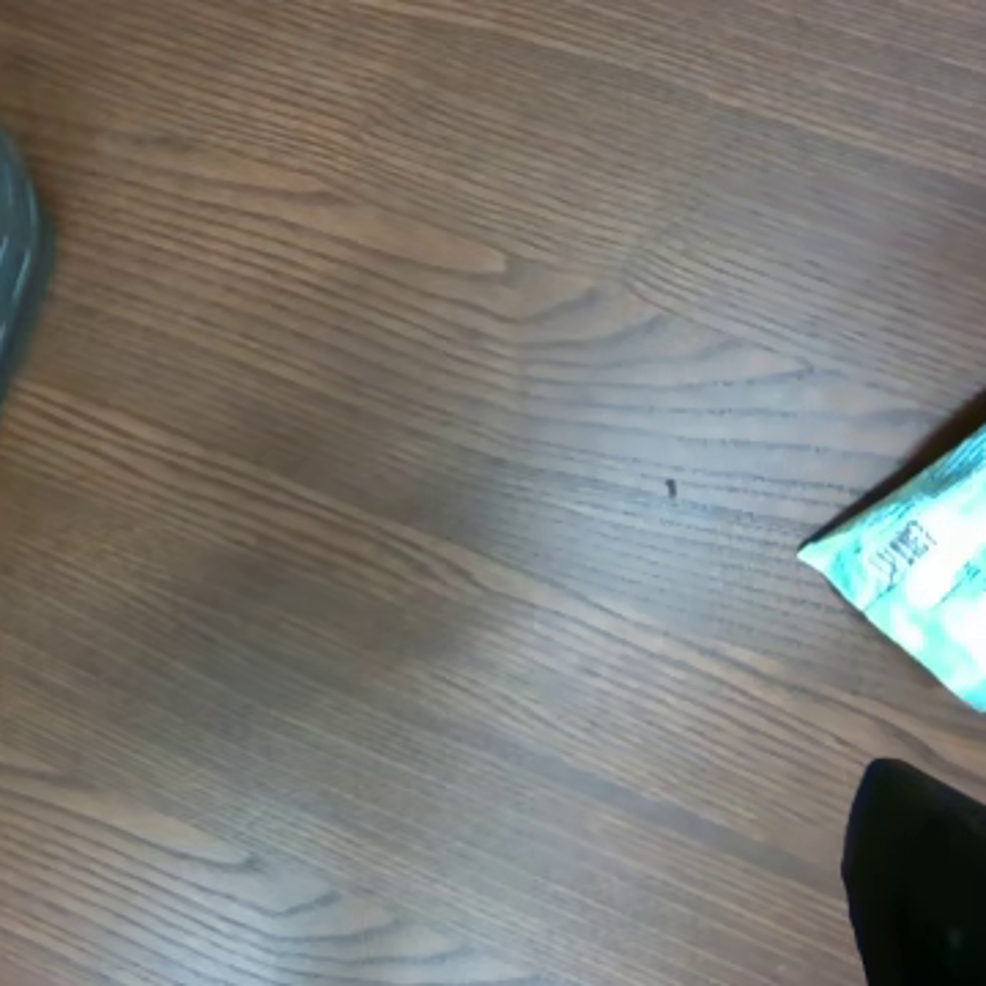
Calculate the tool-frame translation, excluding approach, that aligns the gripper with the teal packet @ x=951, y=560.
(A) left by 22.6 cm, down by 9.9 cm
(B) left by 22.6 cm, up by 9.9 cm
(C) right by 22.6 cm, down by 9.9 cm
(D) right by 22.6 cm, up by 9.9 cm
C
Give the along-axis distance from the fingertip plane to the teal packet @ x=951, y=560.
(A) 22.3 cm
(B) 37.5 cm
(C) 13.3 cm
A
